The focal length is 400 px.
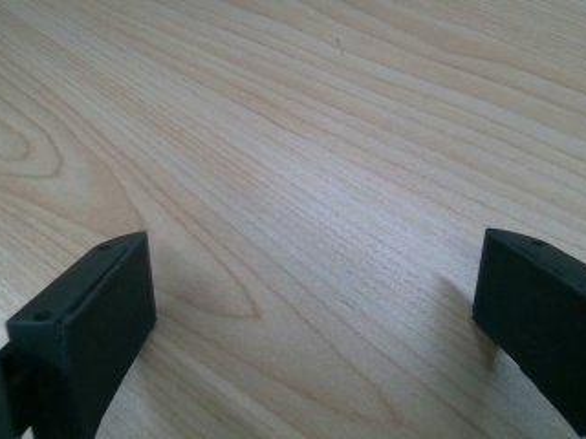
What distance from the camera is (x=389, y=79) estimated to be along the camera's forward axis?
0.14 meters

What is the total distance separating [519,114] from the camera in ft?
0.45

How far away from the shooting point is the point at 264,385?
0.303ft

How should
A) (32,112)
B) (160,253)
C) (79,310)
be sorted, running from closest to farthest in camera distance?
1. (79,310)
2. (160,253)
3. (32,112)

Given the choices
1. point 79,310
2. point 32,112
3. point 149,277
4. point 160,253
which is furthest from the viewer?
point 32,112

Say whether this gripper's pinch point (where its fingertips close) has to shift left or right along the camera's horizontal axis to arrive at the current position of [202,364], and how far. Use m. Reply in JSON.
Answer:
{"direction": "left", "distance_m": 0.027}

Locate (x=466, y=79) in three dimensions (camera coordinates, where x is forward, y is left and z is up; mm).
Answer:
(144, -62, 50)

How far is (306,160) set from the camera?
124 millimetres

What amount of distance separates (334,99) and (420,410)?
0.321 ft

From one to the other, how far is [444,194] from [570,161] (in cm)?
4.4

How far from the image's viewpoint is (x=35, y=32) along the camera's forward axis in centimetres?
15.2

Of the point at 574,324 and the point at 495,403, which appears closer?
the point at 574,324

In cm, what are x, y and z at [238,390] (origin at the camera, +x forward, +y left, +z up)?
(9.2, 1.3, -4.0)

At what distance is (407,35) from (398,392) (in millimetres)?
129

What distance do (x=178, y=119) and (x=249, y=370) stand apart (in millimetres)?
83

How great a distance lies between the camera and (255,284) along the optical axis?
10.4cm

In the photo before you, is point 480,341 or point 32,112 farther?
point 32,112

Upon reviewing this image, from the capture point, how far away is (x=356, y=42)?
0.500 feet

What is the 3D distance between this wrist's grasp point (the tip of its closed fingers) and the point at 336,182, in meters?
0.02

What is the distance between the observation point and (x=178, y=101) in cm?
13.5

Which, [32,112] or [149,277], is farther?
[32,112]

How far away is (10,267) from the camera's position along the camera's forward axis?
0.10m

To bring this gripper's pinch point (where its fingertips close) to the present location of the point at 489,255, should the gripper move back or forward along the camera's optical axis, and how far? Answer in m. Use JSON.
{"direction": "back", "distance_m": 0.030}

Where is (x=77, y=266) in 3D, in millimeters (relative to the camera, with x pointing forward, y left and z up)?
(69, 38, -8)

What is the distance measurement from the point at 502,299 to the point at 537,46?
122 mm

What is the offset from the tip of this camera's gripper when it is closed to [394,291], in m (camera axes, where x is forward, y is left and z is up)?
(-0.008, -0.021, -0.012)

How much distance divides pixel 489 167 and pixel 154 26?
134 mm
